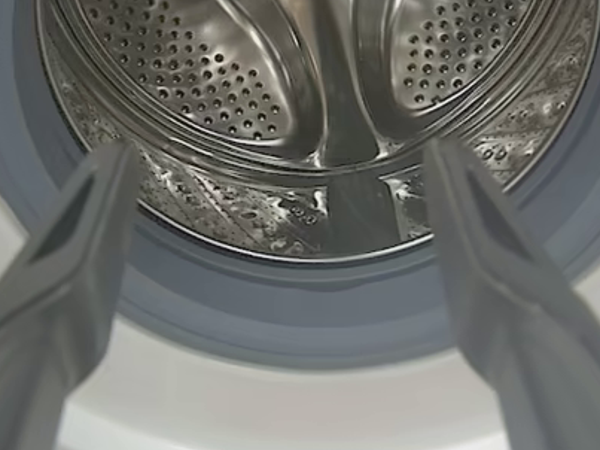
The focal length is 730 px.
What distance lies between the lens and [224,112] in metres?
0.775

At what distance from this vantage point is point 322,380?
1.415ft

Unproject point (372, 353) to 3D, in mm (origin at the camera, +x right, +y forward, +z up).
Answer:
(39, 418, -70)

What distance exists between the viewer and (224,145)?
786mm

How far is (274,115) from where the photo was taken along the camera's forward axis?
77.6 centimetres

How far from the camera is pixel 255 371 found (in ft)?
1.404

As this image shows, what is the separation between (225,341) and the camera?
1.359ft

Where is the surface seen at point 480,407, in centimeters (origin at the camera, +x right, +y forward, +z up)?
(10.3, 44.2, -10.4)

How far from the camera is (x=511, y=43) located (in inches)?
28.68

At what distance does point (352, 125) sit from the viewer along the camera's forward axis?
0.783m

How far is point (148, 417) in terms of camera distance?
17.46 inches
